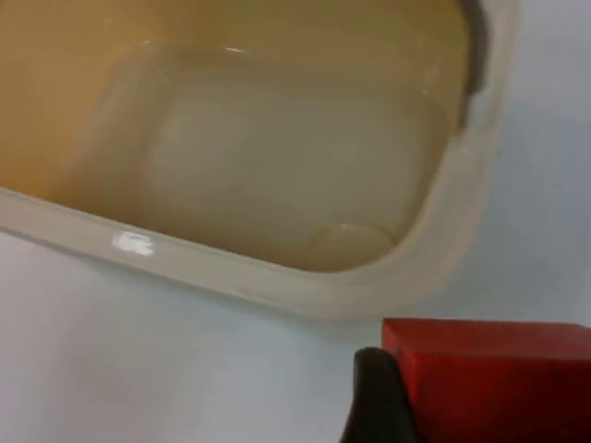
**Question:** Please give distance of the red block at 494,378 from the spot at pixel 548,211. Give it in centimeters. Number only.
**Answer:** 34.8

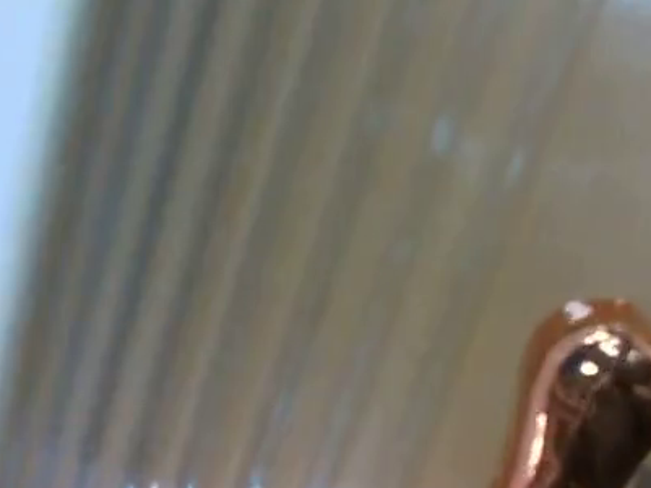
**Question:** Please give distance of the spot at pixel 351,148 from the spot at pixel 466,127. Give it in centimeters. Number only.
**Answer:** 4.5

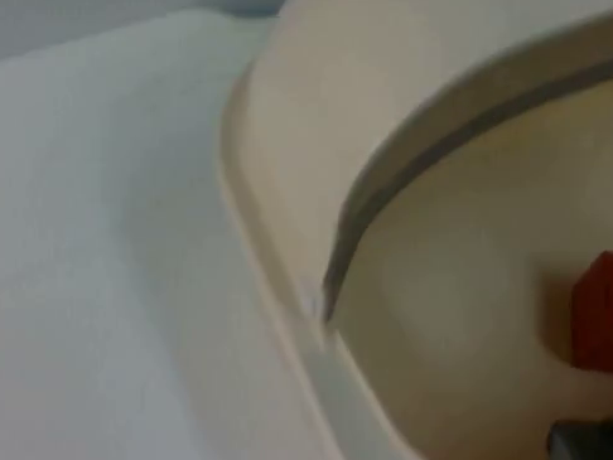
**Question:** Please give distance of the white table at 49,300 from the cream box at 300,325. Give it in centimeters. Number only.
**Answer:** 21.4

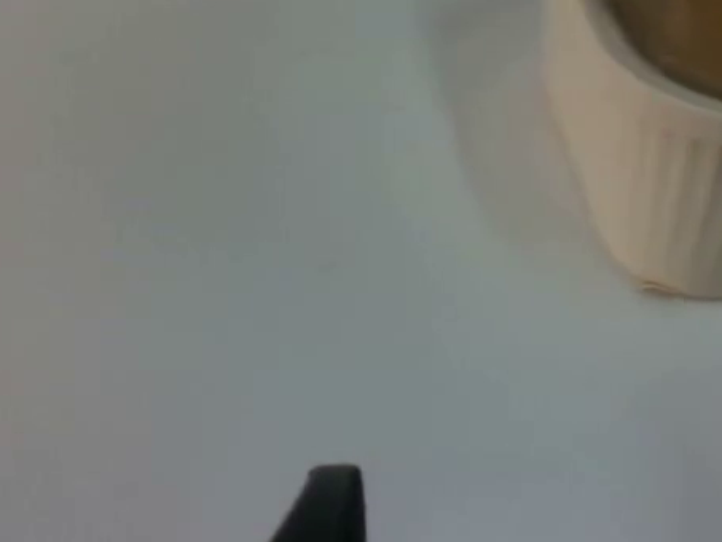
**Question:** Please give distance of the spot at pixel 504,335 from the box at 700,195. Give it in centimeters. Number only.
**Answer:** 11.6

